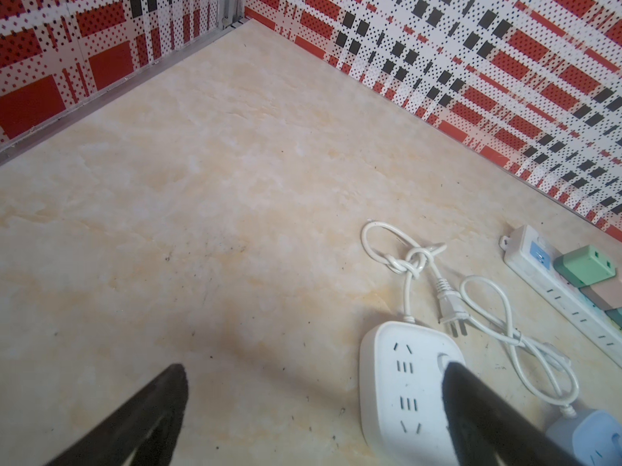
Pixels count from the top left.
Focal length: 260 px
Does the gap between the lens and the spot at pixel (574, 391) exceed 12 centimetres?

Yes

depth of the spot at pixel (569, 235)
Answer in cm.

51.2

please estimate depth for the spot at pixel (415, 338)
Answer in cm.

23.9

Let me know how far beyond the spot at pixel (171, 228) the spot at pixel (131, 16) sits along the viewing direction. Answer in cm.

10.2

Of the spot at pixel (500, 277) and the spot at pixel (65, 73), which one is farther from the camera?

spot at pixel (500, 277)

